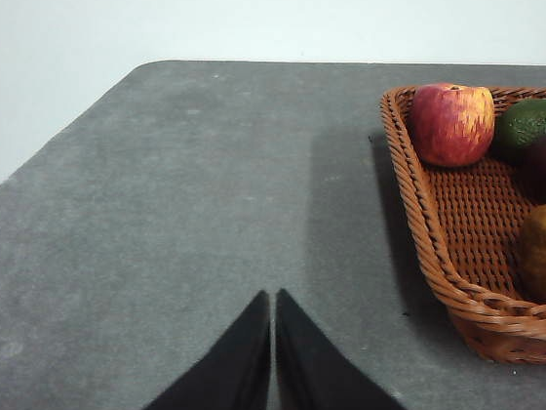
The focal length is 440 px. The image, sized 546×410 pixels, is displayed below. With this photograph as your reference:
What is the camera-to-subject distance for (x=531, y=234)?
0.862ft

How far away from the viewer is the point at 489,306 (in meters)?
0.196

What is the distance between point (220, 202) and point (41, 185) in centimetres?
16.2

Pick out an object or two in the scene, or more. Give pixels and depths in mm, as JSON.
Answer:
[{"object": "red-yellow apple", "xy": [450, 123], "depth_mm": 356}, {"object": "wicker basket", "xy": [443, 254], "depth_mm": 220}, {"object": "green fruit", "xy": [538, 123], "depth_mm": 363}]

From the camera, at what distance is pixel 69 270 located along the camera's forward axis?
0.988 feet

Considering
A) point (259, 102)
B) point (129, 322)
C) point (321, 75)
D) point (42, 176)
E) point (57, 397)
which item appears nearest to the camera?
point (57, 397)

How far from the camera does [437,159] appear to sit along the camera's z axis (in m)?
0.376

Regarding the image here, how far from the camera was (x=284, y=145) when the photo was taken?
0.453 meters

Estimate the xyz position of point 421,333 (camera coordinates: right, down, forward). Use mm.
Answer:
(85, 74, 257)

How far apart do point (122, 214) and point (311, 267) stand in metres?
0.159

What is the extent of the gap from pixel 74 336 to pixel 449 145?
0.305 meters

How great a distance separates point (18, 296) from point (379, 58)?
0.589 m

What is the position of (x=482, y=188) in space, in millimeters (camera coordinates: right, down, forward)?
(171, -13, 364)

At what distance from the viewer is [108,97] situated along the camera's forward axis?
58.2 centimetres

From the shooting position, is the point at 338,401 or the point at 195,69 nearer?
the point at 338,401

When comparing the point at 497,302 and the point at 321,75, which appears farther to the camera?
the point at 321,75

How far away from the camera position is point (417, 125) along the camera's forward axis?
1.238ft

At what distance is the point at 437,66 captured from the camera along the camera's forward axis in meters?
0.669
